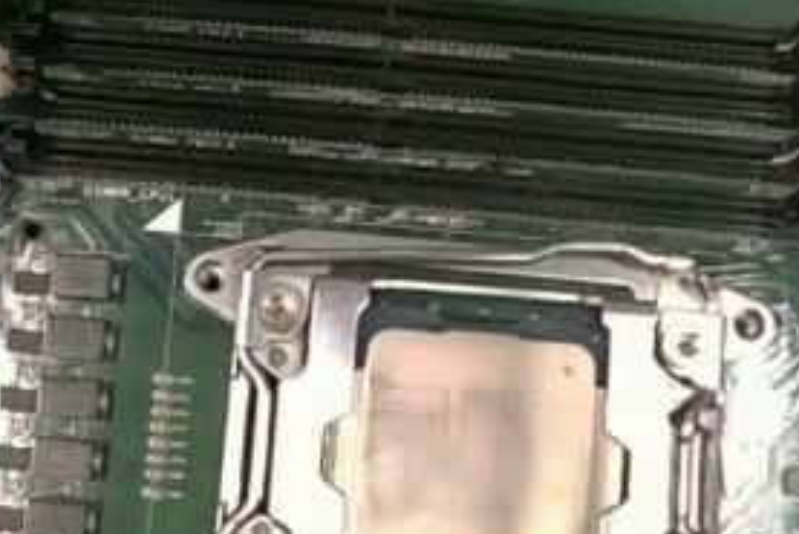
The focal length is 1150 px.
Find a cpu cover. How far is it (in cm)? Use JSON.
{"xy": [284, 443], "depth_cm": 19.1}
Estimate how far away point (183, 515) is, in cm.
19.5
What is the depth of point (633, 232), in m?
0.200
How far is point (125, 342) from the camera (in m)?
0.198
